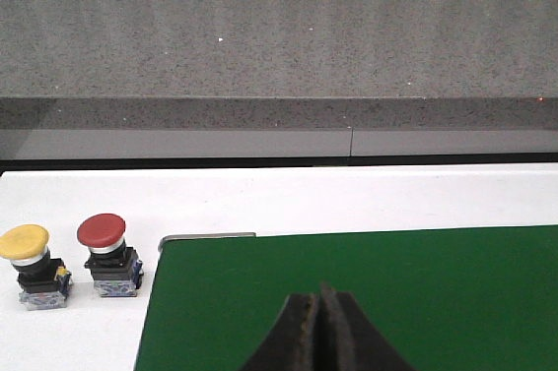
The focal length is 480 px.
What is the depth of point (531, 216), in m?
0.537
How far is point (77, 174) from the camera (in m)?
0.577
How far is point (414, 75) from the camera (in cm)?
57.5
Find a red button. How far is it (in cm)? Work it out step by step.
Pixel: (102, 230)
Edge pixels: (78, 230), (124, 230)
Size in the image = 124 − 78 = 46 px
Physical size ≈ 3.7 cm
Depth = focal length × physical size ÷ size in the image = 480 × 3.7 ÷ 46 = 38.6 cm
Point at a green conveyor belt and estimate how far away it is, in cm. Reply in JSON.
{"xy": [489, 309], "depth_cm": 35.7}
